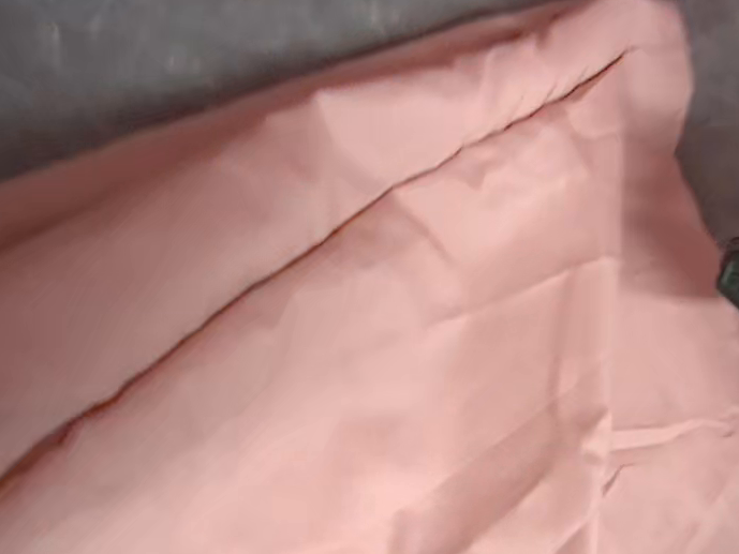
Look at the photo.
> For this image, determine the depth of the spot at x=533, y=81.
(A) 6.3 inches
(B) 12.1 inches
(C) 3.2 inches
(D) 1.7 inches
B
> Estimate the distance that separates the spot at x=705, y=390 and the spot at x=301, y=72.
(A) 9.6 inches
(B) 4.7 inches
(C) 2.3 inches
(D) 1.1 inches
A
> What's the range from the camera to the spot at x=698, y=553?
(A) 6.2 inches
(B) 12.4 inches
B
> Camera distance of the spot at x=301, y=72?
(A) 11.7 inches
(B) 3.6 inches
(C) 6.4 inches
A
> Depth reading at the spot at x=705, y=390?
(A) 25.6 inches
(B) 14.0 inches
B
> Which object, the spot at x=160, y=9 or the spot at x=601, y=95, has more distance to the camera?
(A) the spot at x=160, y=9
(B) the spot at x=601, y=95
B
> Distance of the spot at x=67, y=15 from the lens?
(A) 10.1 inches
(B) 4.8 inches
A
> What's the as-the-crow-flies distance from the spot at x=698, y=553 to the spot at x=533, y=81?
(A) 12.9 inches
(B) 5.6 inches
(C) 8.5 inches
C
